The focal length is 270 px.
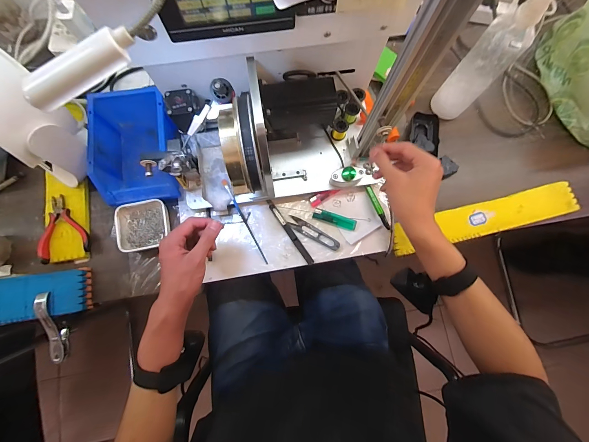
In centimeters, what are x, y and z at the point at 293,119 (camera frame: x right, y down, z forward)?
(-0.3, -18.6, 50.0)

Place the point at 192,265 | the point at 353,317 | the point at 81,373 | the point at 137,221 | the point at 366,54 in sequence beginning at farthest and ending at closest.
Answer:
the point at 81,373, the point at 353,317, the point at 137,221, the point at 366,54, the point at 192,265

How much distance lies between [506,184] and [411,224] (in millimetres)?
305

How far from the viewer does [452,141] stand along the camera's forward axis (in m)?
0.54

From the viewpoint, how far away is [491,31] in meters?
0.39

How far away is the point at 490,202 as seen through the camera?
50.5cm

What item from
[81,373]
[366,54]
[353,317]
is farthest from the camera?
[81,373]

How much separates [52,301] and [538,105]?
957 mm

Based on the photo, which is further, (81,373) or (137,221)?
(81,373)

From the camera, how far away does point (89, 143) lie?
442 millimetres

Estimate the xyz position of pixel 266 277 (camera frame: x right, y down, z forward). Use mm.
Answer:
(-60, 120, 580)

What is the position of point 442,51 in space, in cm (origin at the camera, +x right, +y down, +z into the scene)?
(14.7, -16.8, 27.0)

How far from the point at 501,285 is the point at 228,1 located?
1296 millimetres

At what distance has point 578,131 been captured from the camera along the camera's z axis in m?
0.52

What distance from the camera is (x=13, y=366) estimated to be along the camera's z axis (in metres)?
0.64

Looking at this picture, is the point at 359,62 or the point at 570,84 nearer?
the point at 359,62

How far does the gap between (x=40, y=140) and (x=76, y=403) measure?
1.26 m

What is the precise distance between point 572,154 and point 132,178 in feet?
2.81

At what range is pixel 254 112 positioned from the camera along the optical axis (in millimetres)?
309

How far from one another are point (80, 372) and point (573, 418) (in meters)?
2.01

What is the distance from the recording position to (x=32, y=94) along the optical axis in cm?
18.6

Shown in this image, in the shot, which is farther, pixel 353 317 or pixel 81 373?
pixel 81 373

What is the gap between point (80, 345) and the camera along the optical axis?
1.14m
